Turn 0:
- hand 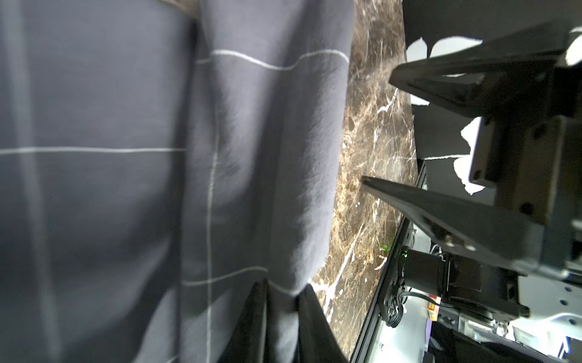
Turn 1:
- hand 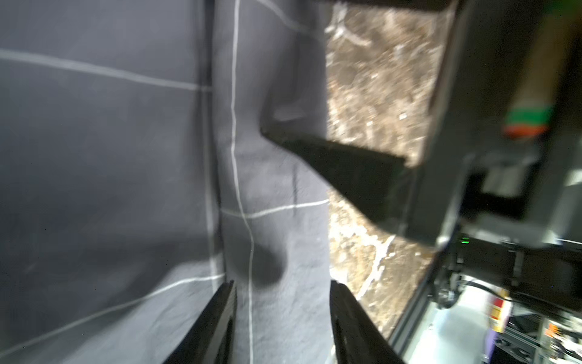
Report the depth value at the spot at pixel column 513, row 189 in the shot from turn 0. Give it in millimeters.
113 mm
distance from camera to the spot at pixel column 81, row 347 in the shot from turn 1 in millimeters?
92 mm
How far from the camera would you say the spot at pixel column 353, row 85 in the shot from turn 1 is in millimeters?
186 mm
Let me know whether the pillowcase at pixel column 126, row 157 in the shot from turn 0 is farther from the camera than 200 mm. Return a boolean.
False
